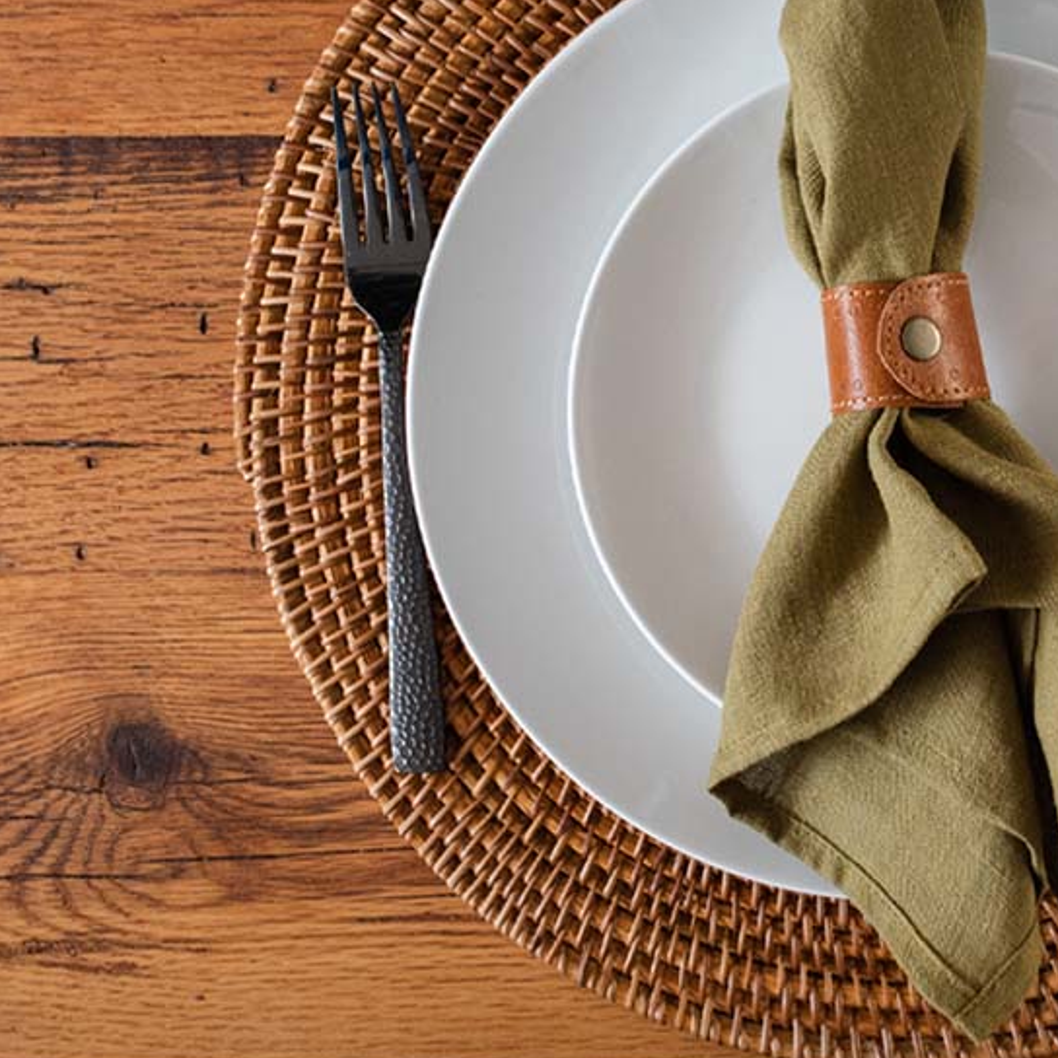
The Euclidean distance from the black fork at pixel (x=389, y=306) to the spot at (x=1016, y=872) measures 24.0 cm.
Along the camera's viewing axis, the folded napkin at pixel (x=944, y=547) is 69.2 cm out.
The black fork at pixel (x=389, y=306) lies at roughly 78.0 cm from the camera.
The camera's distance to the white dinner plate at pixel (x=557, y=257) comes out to 77.6 cm.
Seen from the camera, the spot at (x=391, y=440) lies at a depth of 77.5 cm.
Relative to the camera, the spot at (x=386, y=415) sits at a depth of 77.6 cm.
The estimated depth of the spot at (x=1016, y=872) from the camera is 70.0 cm.
